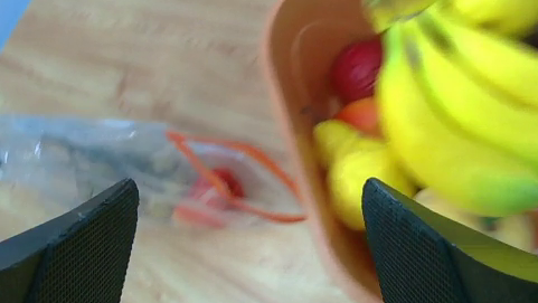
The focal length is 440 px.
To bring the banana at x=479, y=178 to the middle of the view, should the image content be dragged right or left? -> left
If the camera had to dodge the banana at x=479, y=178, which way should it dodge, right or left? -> left
